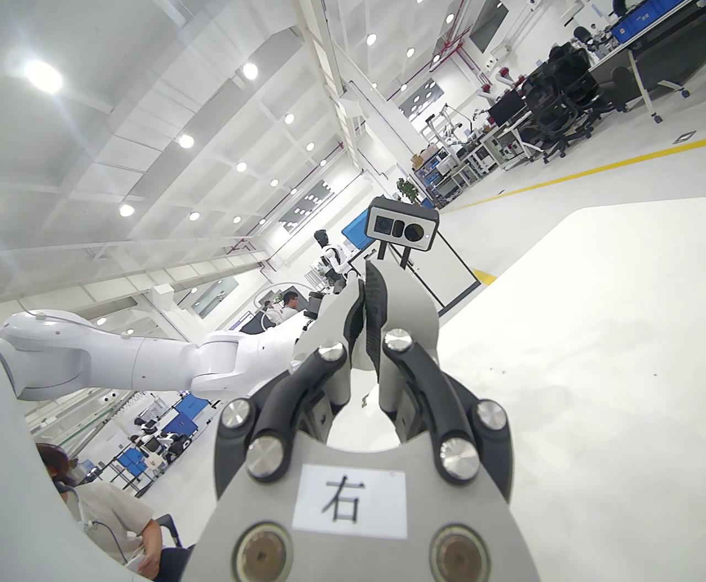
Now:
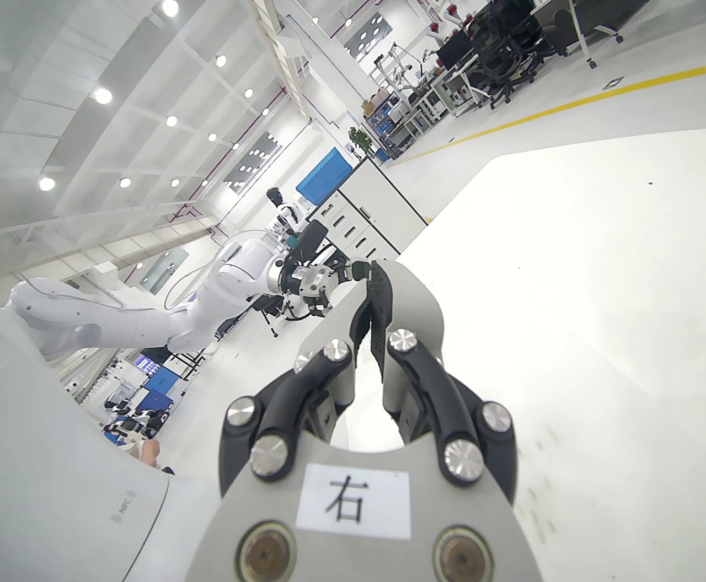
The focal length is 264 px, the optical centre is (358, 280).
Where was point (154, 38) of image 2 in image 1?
[235, 97]
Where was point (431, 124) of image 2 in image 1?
[479, 177]
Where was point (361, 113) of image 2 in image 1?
[410, 166]
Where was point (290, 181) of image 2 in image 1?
[338, 225]
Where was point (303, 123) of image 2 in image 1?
[355, 173]
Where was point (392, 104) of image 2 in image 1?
[441, 159]
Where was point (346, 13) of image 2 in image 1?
[402, 79]
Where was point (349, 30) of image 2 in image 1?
[404, 94]
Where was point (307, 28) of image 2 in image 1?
[366, 92]
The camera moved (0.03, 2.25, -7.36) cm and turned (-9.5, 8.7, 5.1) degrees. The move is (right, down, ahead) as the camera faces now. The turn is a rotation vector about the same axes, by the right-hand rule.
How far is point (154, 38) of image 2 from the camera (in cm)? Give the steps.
Same point in image 1: (235, 97)
Lens distortion: too large to triangulate
Depth ≈ 281.8 cm
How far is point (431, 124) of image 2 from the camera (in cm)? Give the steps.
Same point in image 1: (479, 177)
Lens distortion: small
With the camera's turn undone = (479, 177) rotated by (9.5, -8.7, -5.1) degrees = (430, 121)
Disparity in y = 121 − 124 = -3 px, too small to triangulate
Depth ≈ 616.4 cm
